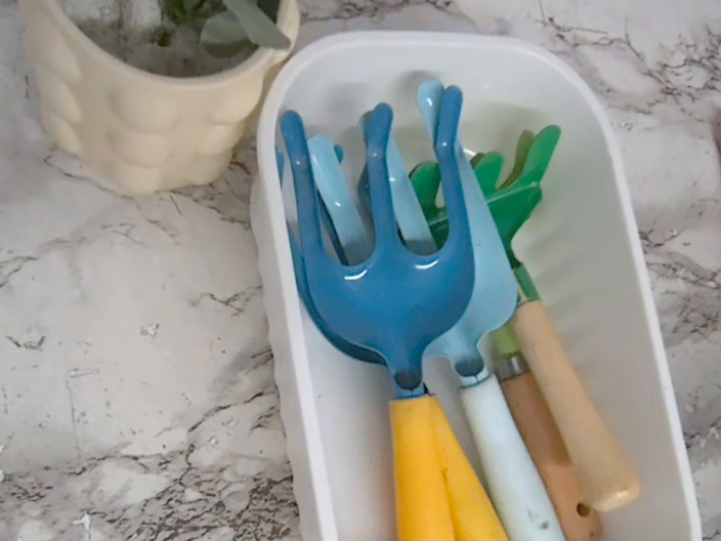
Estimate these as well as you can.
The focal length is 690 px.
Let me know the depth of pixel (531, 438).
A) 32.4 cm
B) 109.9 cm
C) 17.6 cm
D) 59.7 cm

A

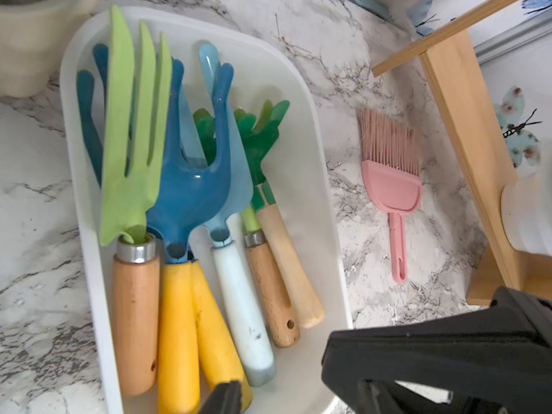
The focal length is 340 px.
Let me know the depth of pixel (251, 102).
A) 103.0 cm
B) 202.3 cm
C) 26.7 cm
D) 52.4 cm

C

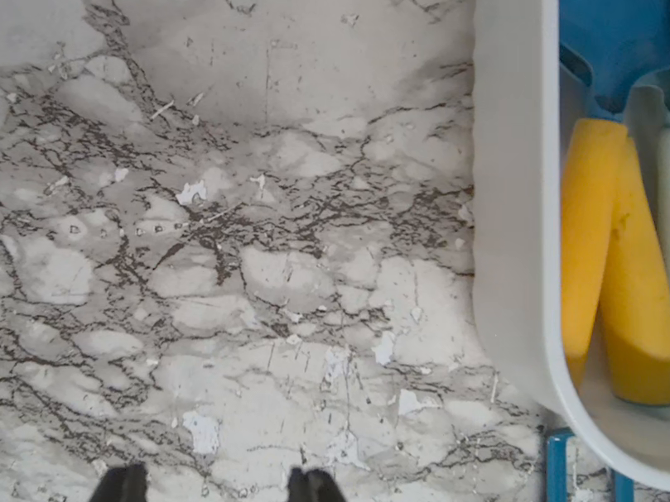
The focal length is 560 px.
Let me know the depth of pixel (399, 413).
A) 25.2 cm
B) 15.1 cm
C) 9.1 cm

A

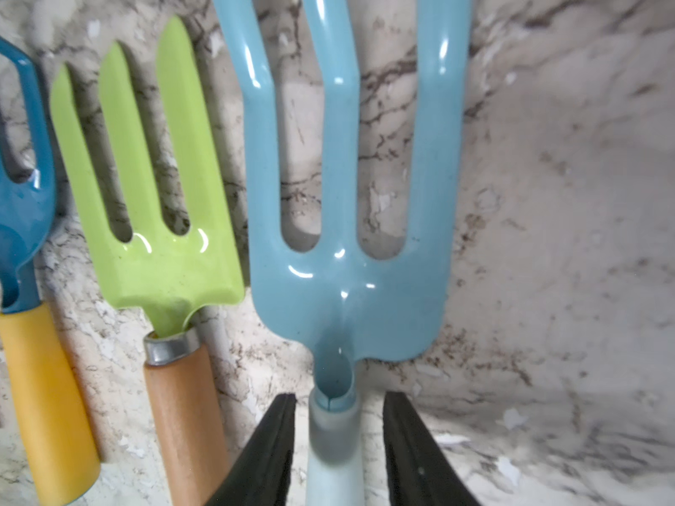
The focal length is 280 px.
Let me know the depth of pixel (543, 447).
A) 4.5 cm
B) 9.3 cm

B

